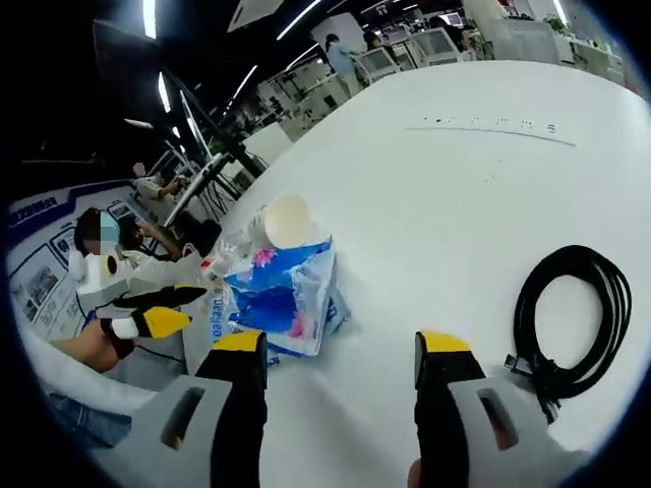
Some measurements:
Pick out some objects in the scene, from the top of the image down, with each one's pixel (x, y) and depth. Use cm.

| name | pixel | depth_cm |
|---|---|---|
| white office chair | [377, 63] | 205.2 |
| white paper cup | [286, 223] | 26.3 |

